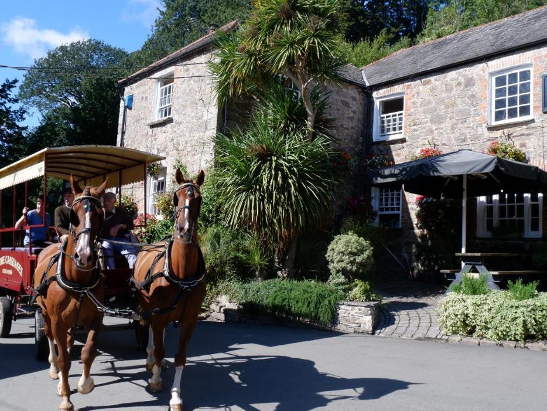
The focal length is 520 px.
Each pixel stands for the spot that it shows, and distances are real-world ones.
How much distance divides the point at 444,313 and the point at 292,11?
24.6 feet

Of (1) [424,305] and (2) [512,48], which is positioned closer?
(1) [424,305]

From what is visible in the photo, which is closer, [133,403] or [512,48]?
[133,403]

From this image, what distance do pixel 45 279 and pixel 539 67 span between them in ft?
41.8

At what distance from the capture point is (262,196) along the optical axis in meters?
10.8

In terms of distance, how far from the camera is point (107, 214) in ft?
24.3

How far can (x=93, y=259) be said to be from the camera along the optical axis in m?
4.73

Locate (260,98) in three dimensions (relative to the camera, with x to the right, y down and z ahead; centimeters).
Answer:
(-33, -281, 1356)

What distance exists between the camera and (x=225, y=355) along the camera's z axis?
7.45m

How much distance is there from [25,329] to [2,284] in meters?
1.89

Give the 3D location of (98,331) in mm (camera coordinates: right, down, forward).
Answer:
(-1723, 1241, 5044)

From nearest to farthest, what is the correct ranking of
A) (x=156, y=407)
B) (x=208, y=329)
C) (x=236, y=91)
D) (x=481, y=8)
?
1. (x=156, y=407)
2. (x=208, y=329)
3. (x=236, y=91)
4. (x=481, y=8)

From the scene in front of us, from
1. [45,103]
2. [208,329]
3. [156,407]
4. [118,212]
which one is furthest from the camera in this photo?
[45,103]

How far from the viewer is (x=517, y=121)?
13288 mm

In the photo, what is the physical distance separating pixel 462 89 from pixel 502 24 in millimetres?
3064

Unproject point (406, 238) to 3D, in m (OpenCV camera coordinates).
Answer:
(3.87, 0.96, 15.03)

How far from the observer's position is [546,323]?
7.59 meters

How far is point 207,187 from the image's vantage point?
1248cm

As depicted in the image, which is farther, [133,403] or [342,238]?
[342,238]

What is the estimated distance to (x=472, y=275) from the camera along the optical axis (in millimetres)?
10371

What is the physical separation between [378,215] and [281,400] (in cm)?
1114

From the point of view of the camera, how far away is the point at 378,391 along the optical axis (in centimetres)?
558

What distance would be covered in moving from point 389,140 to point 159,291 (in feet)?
39.9
